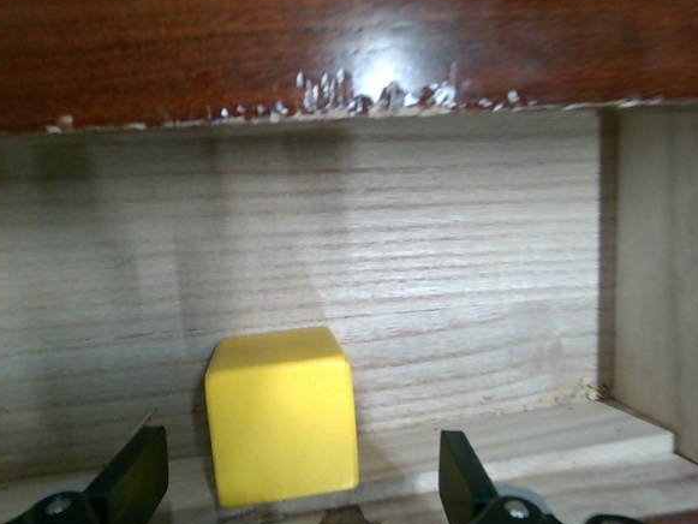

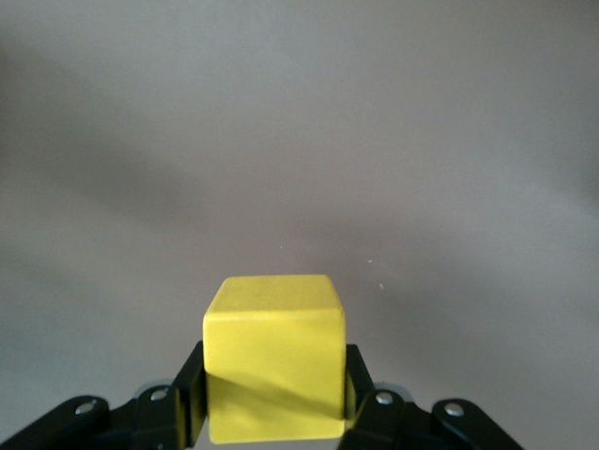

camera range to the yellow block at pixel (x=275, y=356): 136 mm
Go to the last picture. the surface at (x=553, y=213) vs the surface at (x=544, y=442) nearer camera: the surface at (x=553, y=213)
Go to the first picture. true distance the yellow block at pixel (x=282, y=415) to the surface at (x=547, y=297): 140 mm
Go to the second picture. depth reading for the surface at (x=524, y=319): 384 mm
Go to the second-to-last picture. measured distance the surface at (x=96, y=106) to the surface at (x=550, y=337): 211 mm
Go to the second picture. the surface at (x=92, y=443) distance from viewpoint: 103 mm
